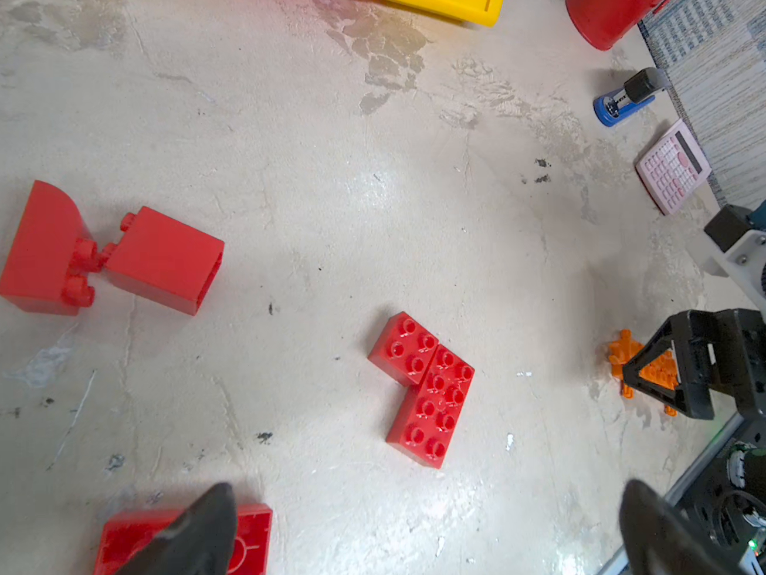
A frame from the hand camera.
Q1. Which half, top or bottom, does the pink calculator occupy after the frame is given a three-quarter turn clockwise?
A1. top

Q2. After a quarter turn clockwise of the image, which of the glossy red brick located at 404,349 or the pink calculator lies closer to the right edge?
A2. the pink calculator

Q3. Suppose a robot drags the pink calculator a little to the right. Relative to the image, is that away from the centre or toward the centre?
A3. away from the centre

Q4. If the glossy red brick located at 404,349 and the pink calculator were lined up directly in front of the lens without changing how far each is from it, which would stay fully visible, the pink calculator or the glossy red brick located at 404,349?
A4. the glossy red brick

